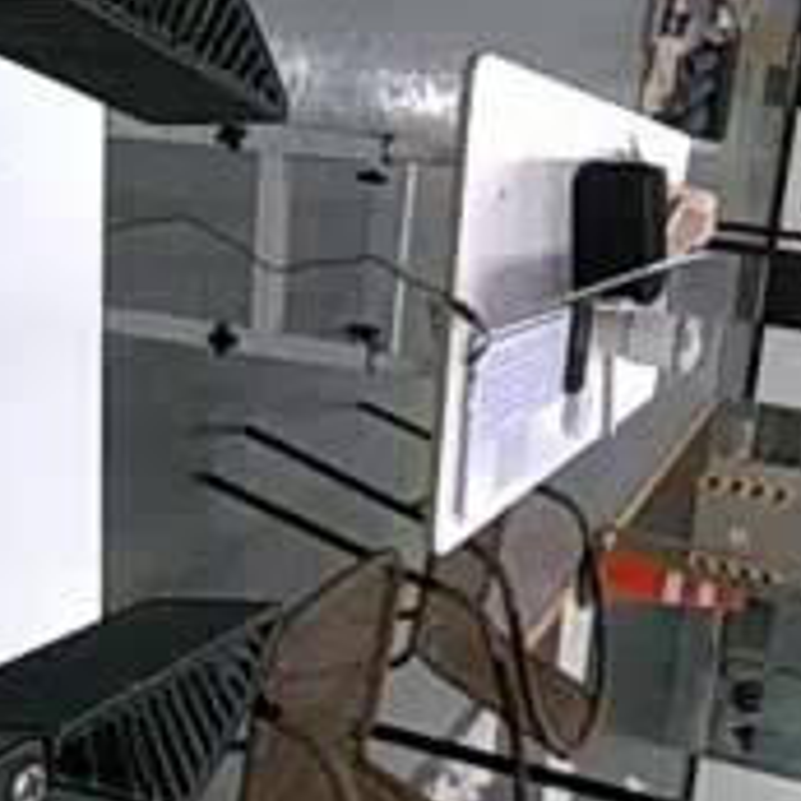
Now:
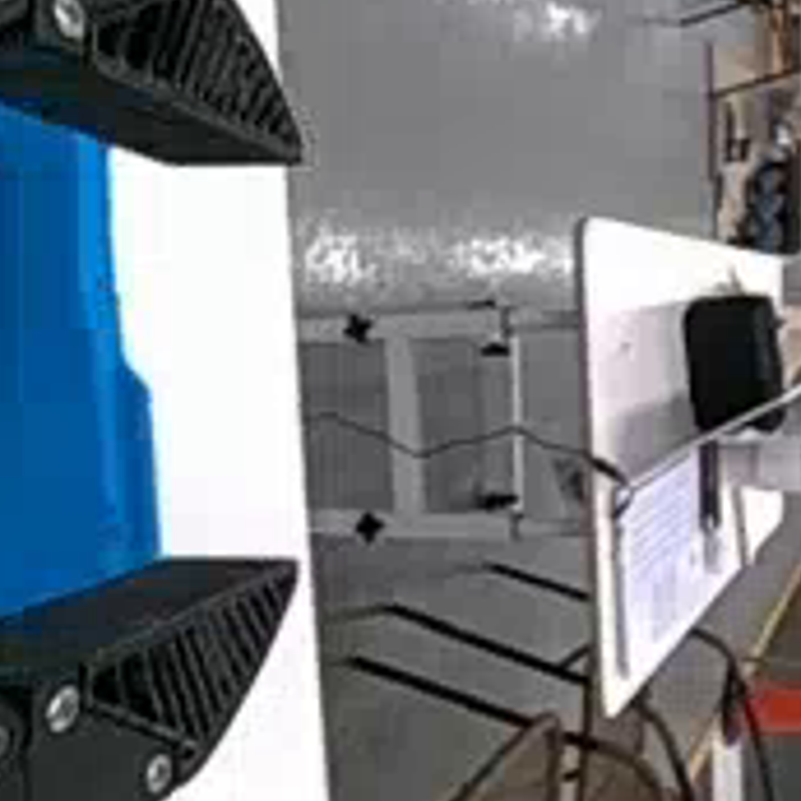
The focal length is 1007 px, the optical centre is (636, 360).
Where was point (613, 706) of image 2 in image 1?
[444, 545]
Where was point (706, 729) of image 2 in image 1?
[560, 590]
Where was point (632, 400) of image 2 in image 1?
[504, 250]
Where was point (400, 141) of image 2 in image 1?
out of view
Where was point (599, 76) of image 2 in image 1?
out of view
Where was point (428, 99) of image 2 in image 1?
out of view
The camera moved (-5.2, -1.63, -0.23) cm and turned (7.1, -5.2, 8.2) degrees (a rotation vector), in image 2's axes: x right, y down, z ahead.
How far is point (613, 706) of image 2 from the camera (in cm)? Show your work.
In image 1: (444, 545)
Lens distortion: small
Corrected for the turn = (444, 545) rotated by (-7.1, 5.2, -8.2) degrees = (570, 694)
Parallax in x = 570 - 613 = -43 px
Pixels from centre = 570 - 636 = -66 px
Depth = (focal length × move right - pixels from centre × move ahead) / parallax = (1007 × (-5.2) - (-66) × (-0.23)) / (-43) = (-5236.4 - 15.18) / (-43) = -5251.58 / (-43) = 122.1 cm
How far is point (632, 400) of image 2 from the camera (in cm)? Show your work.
In image 1: (504, 250)
Lens distortion: small
Corrected for the turn = (504, 250) rotated by (-7.1, 5.2, -8.2) degrees = (591, 388)
Parallax in x = 591 - 632 = -41 px
Pixels from centre = 591 - 636 = -45 px
Depth = (focal length × move right - pixels from centre × move ahead) / parallax = (1007 × (-5.2) - (-45) × (-0.23)) / (-41) = (-5236.4 - 10.35) / (-41) = -5246.75 / (-41) = 128.0 cm
